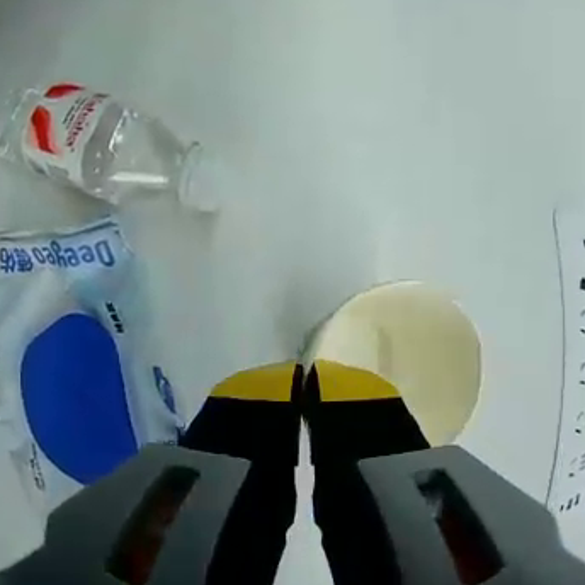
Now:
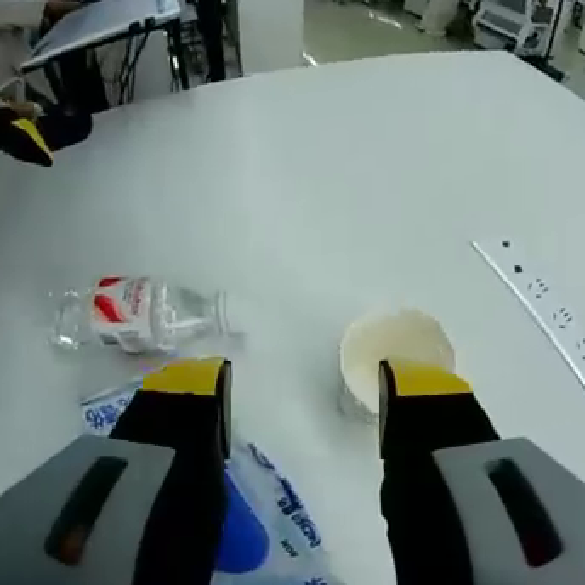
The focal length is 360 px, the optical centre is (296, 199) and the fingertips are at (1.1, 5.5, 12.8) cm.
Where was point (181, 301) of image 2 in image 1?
[150, 146]
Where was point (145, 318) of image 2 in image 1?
[79, 156]
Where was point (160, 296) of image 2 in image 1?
[110, 131]
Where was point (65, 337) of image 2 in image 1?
[5, 147]
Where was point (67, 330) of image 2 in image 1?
[6, 140]
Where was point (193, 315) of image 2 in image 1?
[160, 170]
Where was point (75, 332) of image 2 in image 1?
[7, 147]
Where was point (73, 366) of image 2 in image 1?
[11, 186]
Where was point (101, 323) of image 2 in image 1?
[30, 147]
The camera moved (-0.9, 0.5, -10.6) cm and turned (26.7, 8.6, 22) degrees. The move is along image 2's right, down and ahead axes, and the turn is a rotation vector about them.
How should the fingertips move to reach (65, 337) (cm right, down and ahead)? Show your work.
In image 1: (5, 147)
Lens distortion: too large to triangulate
Depth by eye ≈ 23.5 cm
Right of the camera ≈ -19.1 cm
Down from the camera ≈ 11.4 cm
Offset = (right, down, depth) − fingertips = (-19.1, 11.4, 23.5) − (1.1, 5.5, 12.8) = (-20.2, 5.9, 10.7) cm
Would the fingertips close on that exact spot? no
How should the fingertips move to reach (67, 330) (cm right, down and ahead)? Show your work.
In image 1: (6, 140)
Lens distortion: too large to triangulate
Depth by eye ≈ 23.2 cm
Right of the camera ≈ -18.5 cm
Down from the camera ≈ 10.6 cm
Offset = (right, down, depth) − fingertips = (-18.5, 10.6, 23.2) − (1.1, 5.5, 12.8) = (-19.6, 5.1, 10.4) cm
Would the fingertips close on that exact spot? no
